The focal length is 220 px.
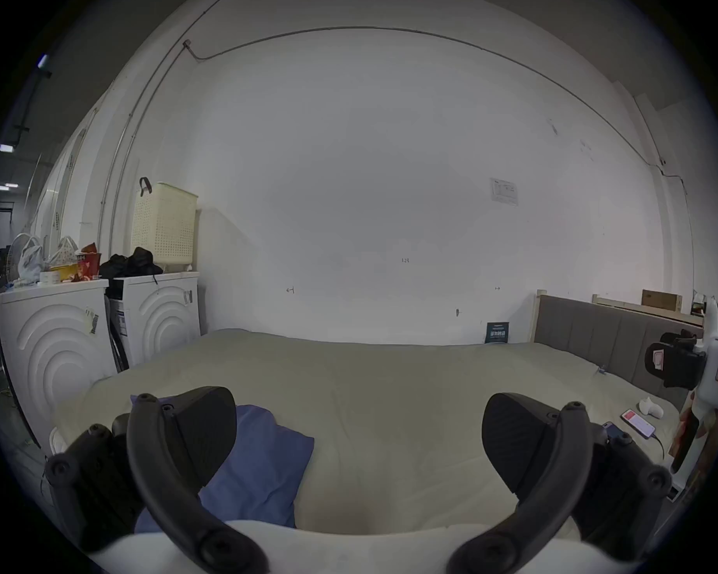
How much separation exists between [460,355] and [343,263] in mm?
771

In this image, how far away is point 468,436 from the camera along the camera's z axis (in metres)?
0.435

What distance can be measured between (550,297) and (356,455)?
4.346 ft

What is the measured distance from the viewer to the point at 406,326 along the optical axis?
119.2 cm

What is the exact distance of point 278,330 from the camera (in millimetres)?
1236

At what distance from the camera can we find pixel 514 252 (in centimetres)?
111.1

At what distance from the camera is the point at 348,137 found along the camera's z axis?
108.9cm

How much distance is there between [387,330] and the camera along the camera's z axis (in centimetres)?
119.9

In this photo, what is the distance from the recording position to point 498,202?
42.71 inches

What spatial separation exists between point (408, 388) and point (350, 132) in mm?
1326

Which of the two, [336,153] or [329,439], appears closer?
[329,439]

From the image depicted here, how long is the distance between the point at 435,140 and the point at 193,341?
1.730m

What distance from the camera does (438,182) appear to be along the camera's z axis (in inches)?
43.13

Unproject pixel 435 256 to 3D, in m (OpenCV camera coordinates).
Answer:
(0.412, -0.168, 1.144)

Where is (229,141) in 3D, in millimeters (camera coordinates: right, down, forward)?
(-882, -986, 1117)

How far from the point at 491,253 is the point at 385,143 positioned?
87.8 cm

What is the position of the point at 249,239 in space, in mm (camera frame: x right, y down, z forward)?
(-652, -285, 1189)

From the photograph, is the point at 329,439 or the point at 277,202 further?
the point at 277,202

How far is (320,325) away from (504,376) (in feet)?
3.155

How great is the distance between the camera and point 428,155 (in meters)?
1.079
